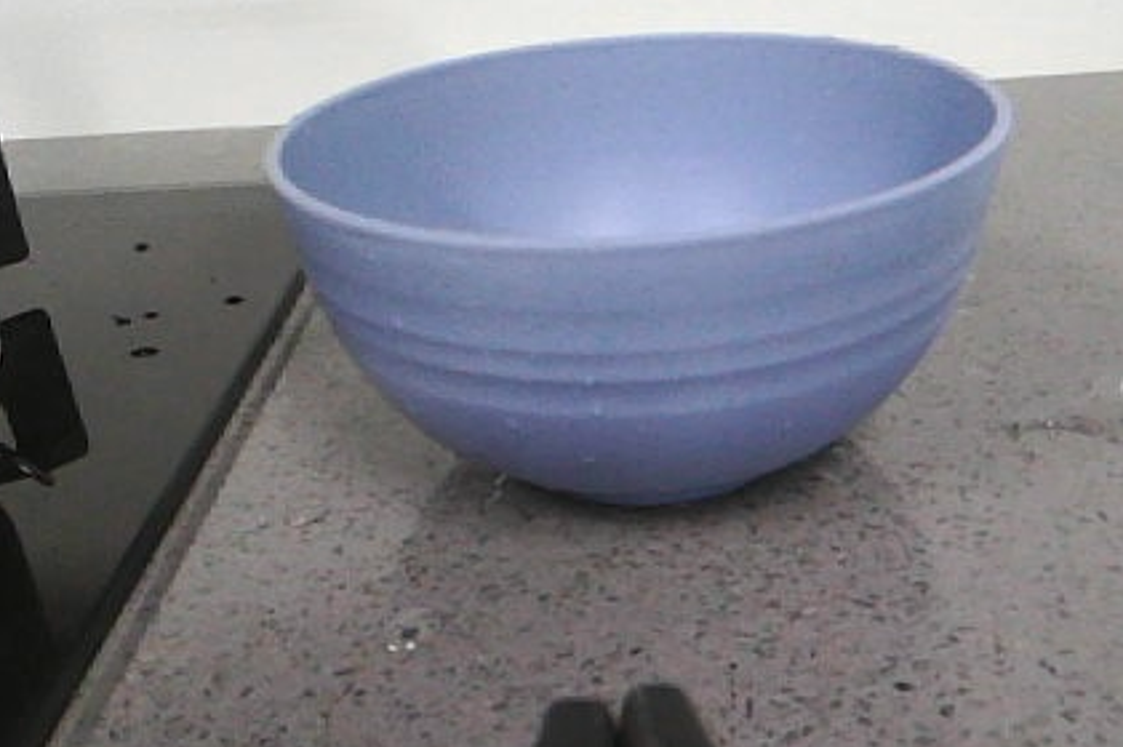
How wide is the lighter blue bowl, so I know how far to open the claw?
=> 4.8 in
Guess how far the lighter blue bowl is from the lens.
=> 8.2 in
